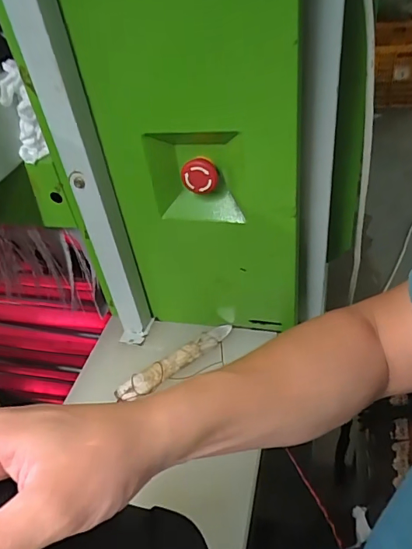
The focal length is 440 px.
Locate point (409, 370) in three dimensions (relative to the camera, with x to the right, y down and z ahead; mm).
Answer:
(167, 79, 360)

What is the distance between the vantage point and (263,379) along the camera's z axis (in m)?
0.315

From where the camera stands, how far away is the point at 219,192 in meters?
0.472

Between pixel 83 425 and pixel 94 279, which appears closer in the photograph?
pixel 83 425

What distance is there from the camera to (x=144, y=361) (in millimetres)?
569

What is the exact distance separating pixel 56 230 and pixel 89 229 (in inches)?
3.60

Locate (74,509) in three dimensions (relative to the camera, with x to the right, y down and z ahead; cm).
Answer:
(-6.2, 11.1, 20.7)

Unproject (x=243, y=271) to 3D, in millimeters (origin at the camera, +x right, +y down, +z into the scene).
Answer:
(44, -3, 509)

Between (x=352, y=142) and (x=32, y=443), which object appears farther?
(x=352, y=142)

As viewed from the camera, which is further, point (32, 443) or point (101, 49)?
point (101, 49)

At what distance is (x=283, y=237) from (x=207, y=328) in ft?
0.563

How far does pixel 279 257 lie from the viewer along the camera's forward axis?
48.7 centimetres

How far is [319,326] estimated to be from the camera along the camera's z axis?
1.247 feet

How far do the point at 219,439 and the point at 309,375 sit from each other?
0.091m

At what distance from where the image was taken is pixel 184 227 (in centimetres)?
49.2

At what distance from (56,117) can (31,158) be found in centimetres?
9.6

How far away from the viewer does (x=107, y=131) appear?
0.407 meters

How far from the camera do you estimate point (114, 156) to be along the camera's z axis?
447 millimetres

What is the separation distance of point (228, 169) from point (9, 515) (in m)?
0.351

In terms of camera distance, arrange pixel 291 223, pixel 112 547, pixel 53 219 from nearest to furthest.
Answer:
1. pixel 112 547
2. pixel 291 223
3. pixel 53 219

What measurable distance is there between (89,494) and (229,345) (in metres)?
0.364

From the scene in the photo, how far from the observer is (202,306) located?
23.22 inches

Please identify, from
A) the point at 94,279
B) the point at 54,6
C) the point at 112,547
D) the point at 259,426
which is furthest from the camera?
the point at 94,279
